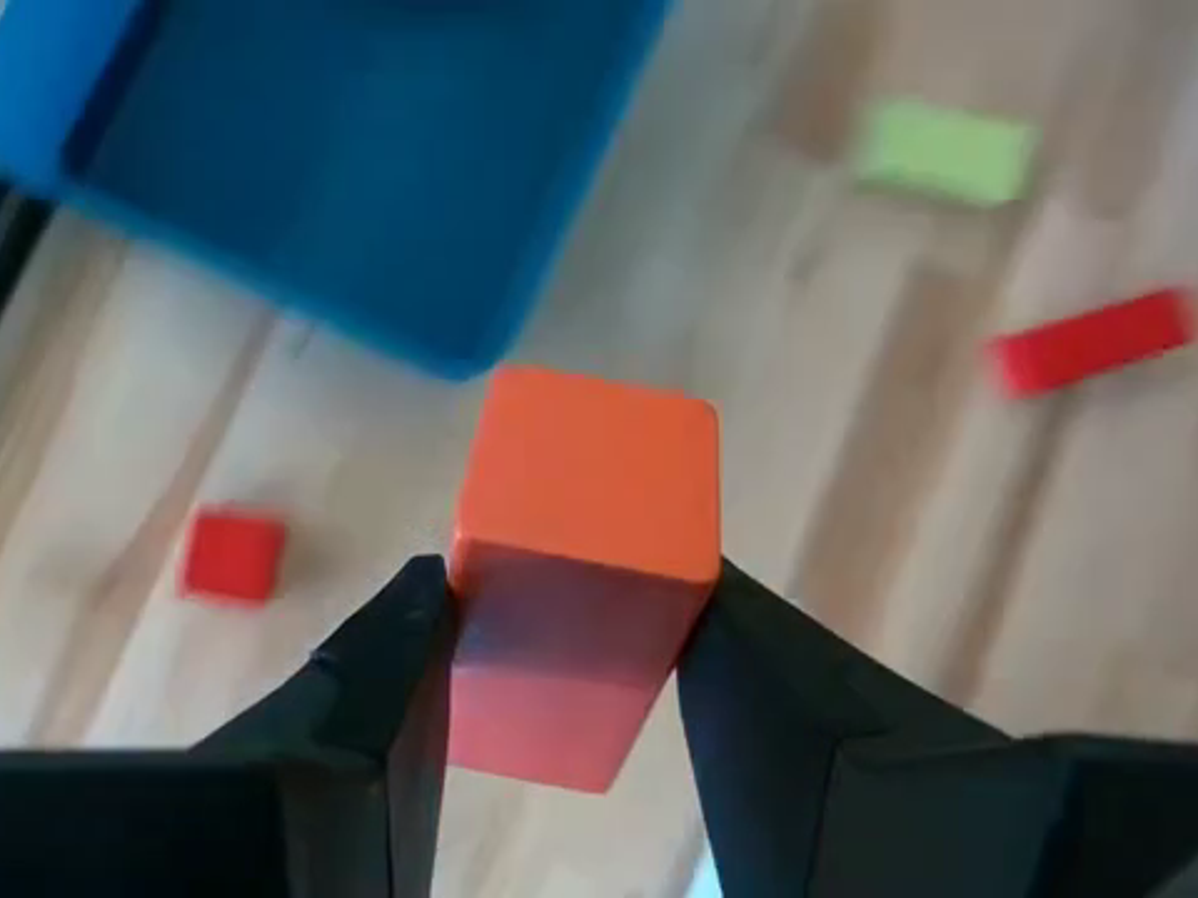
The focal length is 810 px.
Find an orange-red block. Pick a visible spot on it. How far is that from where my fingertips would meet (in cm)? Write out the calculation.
Where the fingertips would meet: pixel (564, 597), depth ~ 11.0 cm
Orange-red block: pixel (590, 510), depth ~ 9.1 cm
Ahead = object depth - fingertip depth = 9.1 - 11.0 = -1.9 cm
Right of the fingertips ~ 0.1 cm
Down from the fingertips ~ -1.3 cm
Distance = sqrt(ahead**2 + right**2 + down**2) = sqrt((-1.9)**2 + 0.1**2 + (-1.3)**2) = 2.3 cm
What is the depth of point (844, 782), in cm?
6.0
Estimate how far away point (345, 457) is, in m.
0.309
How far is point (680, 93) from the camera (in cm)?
32.9
